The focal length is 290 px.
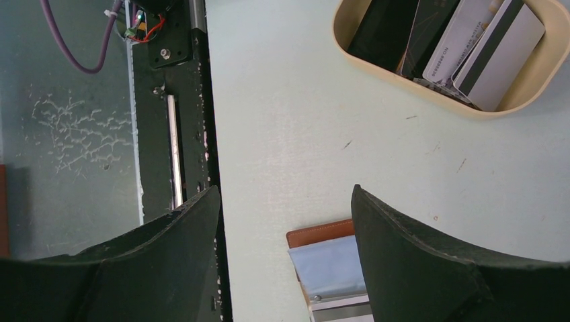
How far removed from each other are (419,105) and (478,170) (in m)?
0.084

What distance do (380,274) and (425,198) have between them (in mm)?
217

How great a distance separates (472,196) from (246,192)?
247 mm

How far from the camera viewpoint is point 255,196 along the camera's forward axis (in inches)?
14.22

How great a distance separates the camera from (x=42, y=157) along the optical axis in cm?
50.5

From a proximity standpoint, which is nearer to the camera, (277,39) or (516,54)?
(516,54)

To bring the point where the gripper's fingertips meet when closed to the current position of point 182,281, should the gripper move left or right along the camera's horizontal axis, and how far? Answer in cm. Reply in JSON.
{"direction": "left", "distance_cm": 3.3}

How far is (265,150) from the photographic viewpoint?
358mm

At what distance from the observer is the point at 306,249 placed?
1.014 ft

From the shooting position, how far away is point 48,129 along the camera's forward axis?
50.0 cm

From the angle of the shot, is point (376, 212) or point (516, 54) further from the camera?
point (516, 54)

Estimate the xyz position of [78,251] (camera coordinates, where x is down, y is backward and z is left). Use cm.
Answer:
(14.7, -46.8, 34.2)

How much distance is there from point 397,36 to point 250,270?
0.314m

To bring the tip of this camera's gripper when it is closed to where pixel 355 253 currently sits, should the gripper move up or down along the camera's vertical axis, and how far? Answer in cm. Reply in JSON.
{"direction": "down", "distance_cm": 8.0}

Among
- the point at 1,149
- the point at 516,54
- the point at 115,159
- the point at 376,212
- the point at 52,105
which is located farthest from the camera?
the point at 1,149

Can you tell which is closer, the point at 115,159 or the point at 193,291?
the point at 193,291

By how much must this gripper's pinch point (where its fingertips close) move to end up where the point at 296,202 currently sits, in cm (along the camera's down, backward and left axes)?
(3.2, -19.3, -1.2)

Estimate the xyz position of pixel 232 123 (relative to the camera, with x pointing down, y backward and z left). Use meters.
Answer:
(-0.049, -0.375, 0.072)

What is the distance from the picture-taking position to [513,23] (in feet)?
0.770

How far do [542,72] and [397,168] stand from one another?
0.467 feet

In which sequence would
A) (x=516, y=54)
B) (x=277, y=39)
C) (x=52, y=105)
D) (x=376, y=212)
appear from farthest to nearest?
(x=52, y=105)
(x=277, y=39)
(x=516, y=54)
(x=376, y=212)

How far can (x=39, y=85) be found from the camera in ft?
1.675

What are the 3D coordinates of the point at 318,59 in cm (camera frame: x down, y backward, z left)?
(-11.8, -33.5, -3.6)

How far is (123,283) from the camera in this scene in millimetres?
61

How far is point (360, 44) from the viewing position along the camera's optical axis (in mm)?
300

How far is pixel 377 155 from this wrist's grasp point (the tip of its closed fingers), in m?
0.190

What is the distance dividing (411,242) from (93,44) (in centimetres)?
56.1
